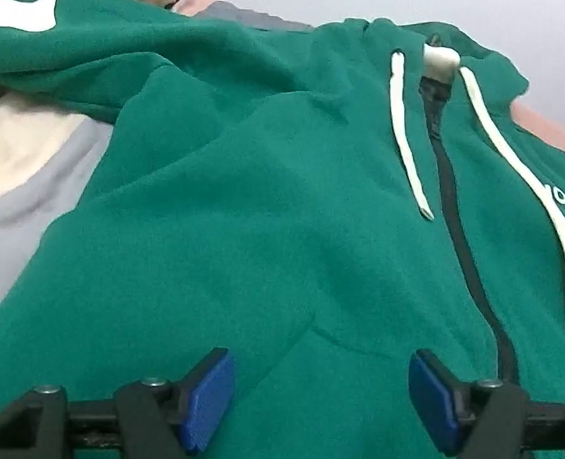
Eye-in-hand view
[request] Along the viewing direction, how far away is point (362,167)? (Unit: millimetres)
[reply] 341 mm
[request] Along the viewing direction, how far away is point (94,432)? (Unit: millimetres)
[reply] 93 mm
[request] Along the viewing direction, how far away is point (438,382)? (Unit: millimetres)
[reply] 114 mm
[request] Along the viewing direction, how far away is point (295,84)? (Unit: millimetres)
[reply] 382 mm
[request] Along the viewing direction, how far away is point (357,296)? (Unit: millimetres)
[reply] 236 mm
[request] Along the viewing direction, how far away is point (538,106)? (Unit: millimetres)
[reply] 1552 mm
